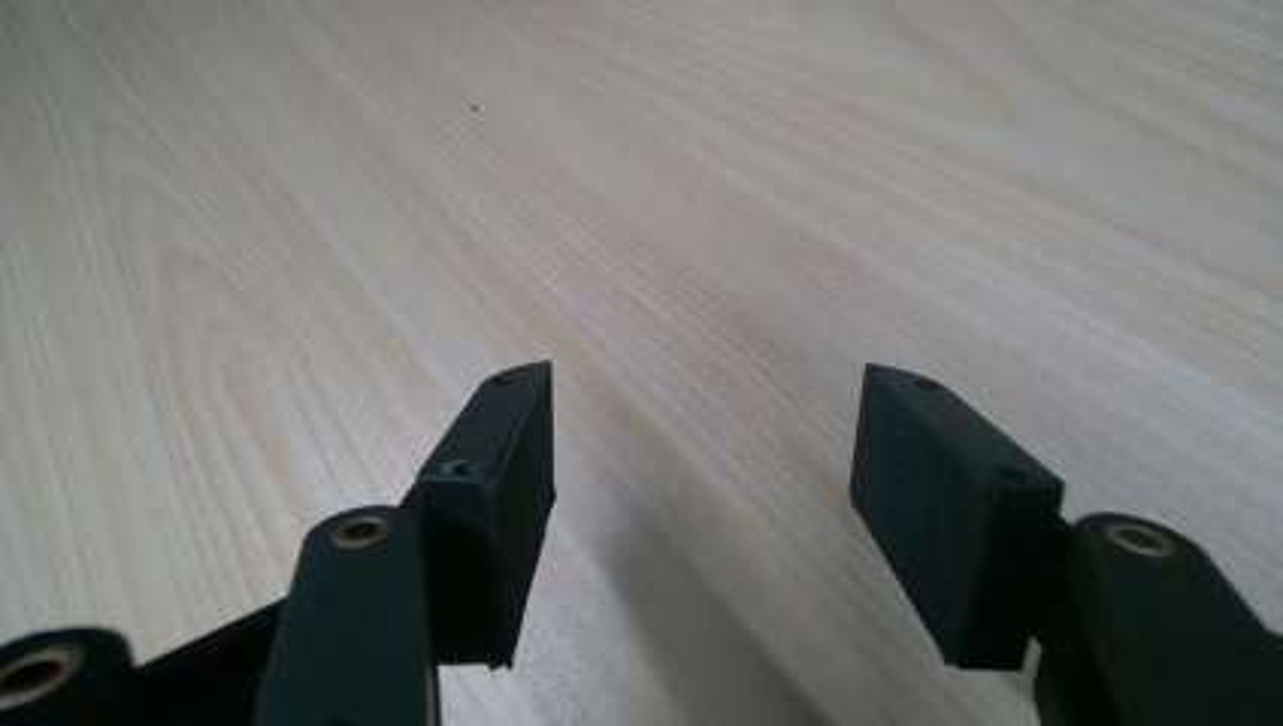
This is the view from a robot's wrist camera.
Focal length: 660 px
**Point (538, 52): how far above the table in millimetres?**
Around 0 mm

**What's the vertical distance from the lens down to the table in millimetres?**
Around 116 mm

